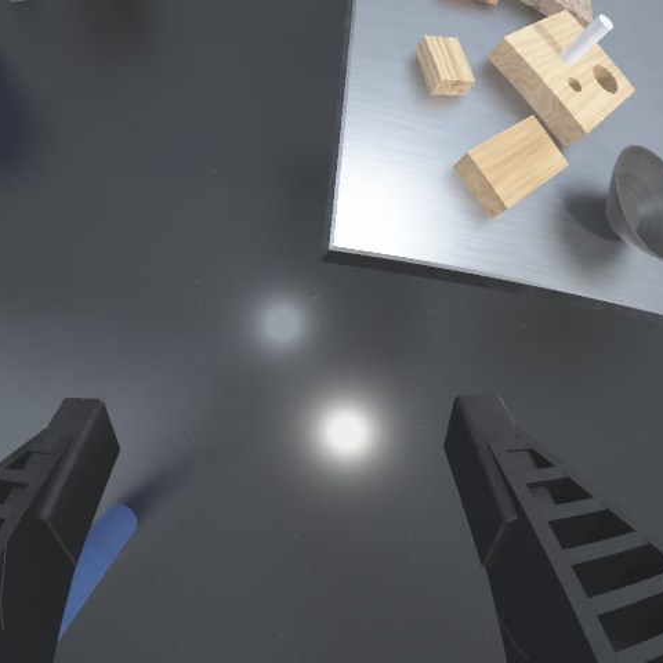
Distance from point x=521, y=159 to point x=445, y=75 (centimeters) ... 6.9
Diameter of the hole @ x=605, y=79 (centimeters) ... 2.7
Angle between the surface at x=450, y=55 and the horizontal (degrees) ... 0
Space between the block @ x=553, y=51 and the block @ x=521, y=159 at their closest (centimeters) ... 2.8
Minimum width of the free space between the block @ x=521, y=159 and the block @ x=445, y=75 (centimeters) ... 3.7
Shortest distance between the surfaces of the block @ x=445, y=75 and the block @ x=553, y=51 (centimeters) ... 3.4
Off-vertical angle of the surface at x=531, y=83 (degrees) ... 0
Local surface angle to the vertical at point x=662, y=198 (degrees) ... 34
